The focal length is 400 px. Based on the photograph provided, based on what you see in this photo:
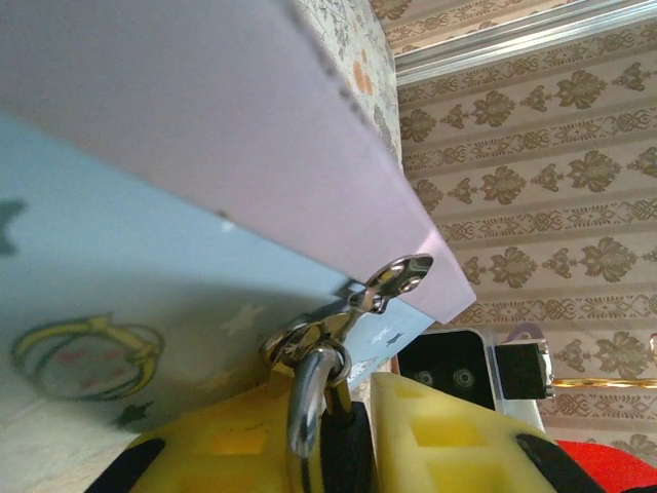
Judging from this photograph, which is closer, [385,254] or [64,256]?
[64,256]

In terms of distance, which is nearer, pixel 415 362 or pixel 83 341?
pixel 83 341

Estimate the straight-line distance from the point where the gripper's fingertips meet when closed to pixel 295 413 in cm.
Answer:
3.1

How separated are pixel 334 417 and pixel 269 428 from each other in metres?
0.01

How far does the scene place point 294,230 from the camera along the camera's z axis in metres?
0.06

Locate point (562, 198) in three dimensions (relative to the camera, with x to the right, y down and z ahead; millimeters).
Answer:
(367, -77, 633)

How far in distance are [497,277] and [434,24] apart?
0.44m

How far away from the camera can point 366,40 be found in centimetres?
56.8

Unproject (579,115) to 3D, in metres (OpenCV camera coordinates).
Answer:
(0.402, -0.213, 0.642)

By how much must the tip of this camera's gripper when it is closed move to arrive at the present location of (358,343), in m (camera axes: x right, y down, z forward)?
(0.005, -0.009, 0.012)

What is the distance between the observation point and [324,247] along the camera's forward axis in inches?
2.68

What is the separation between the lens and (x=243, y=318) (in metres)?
0.07

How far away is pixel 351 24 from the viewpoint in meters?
0.51

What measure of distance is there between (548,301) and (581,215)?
14.4 cm

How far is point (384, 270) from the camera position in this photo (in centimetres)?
8.2

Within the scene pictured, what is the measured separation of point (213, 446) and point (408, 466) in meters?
0.03

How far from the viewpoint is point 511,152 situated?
0.68m

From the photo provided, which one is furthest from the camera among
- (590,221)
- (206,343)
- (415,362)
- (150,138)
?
(590,221)

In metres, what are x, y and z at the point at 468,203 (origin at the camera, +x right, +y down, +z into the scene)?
(0.237, -0.075, 0.693)

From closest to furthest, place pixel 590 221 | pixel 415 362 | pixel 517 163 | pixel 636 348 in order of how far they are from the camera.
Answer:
pixel 415 362, pixel 636 348, pixel 590 221, pixel 517 163

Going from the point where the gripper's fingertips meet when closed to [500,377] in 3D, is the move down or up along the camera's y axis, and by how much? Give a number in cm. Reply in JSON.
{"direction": "down", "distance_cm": 2.1}

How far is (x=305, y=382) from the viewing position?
70mm

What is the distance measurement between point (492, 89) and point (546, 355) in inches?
26.04

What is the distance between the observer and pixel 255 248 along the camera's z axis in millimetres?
61

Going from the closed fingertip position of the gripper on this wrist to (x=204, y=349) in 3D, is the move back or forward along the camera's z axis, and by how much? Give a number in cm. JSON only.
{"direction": "back", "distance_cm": 2.3}

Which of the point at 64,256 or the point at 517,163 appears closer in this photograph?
the point at 64,256

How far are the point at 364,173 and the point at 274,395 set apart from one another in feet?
0.16
